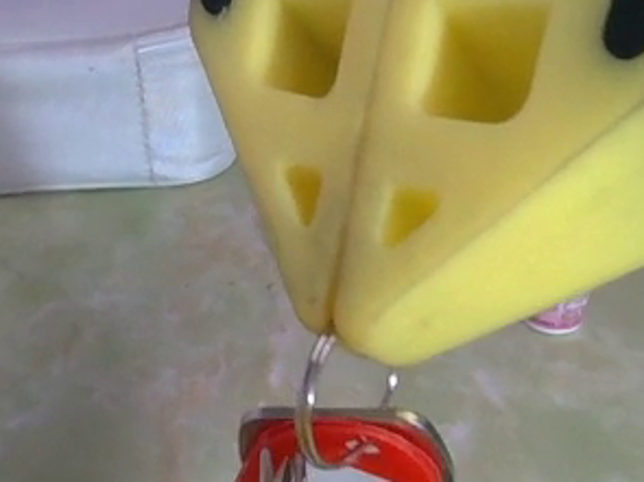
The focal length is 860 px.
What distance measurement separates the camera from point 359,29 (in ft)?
0.26

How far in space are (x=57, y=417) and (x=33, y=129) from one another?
18.1 cm

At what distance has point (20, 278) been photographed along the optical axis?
0.42 meters

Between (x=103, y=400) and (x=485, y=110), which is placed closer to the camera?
(x=485, y=110)

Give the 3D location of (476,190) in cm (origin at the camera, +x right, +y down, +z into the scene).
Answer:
(1.3, -0.4, 7.4)

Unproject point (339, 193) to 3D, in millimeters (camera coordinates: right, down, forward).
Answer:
(2, -4, 81)

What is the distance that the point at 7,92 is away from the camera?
17.49 inches

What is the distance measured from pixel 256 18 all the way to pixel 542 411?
0.29 m

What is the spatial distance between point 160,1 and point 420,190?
43.2 centimetres

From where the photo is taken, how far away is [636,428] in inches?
13.54

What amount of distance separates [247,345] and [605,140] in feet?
1.06

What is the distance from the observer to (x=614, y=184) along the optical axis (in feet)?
0.24

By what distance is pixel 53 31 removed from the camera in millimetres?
447

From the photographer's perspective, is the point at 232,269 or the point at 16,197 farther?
the point at 16,197

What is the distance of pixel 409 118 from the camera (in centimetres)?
7.7

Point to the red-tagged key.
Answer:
(350, 476)

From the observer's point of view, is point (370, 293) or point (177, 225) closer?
point (370, 293)

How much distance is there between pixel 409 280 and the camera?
0.08 meters
